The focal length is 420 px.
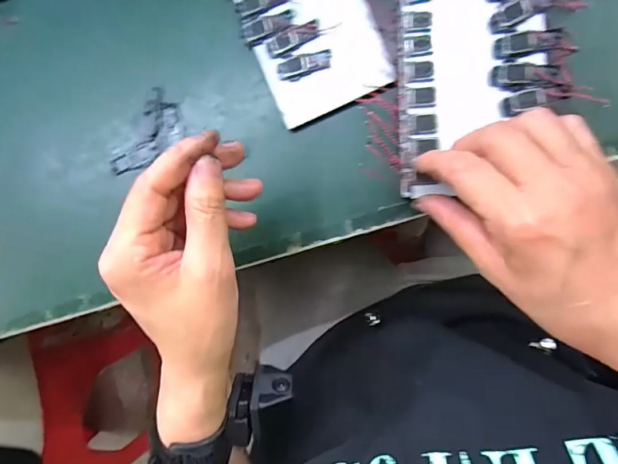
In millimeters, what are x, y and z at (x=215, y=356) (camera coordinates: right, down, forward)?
(-52, 69, 231)

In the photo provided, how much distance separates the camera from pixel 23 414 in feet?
2.041

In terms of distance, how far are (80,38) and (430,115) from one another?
0.338 metres

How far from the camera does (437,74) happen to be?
26.0 centimetres

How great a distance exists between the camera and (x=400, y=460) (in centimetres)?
19.7

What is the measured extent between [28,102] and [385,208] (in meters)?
0.342

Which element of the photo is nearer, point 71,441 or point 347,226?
point 347,226

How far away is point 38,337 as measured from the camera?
0.679 m

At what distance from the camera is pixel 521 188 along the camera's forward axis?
0.203m

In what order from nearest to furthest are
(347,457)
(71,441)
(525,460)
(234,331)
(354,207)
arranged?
(525,460) → (347,457) → (234,331) → (354,207) → (71,441)

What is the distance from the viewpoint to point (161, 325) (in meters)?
0.217

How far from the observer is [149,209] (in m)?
0.206

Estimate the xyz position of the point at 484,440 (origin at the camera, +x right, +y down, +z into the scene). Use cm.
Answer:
(8.2, 9.7, 19.6)

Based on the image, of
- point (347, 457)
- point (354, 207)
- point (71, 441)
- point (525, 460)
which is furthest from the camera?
point (71, 441)

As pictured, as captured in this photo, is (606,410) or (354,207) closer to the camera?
(606,410)

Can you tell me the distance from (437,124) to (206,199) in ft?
0.491

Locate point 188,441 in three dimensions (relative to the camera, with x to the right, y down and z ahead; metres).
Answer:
(-0.071, 0.124, 0.248)

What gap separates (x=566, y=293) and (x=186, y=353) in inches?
7.59

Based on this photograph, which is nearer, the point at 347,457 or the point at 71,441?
the point at 347,457

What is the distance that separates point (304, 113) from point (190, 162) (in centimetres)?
10.8

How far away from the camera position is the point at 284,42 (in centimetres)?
28.9

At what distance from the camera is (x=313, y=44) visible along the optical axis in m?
0.287

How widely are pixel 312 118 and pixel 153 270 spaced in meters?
0.152
